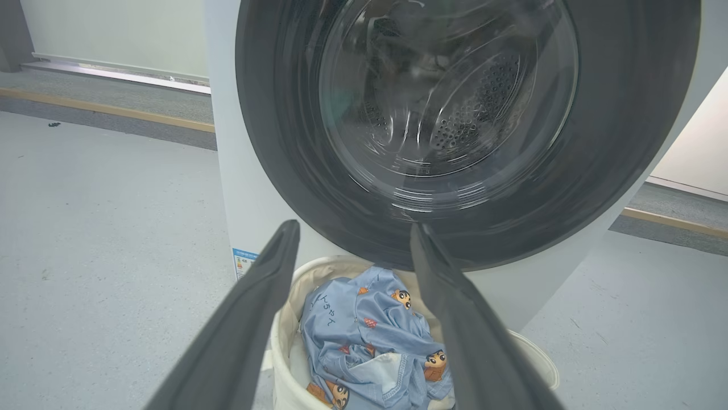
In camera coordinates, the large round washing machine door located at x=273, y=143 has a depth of 37.7cm.
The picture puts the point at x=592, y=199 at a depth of 33.2cm.
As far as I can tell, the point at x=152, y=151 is 115.3cm from the camera.
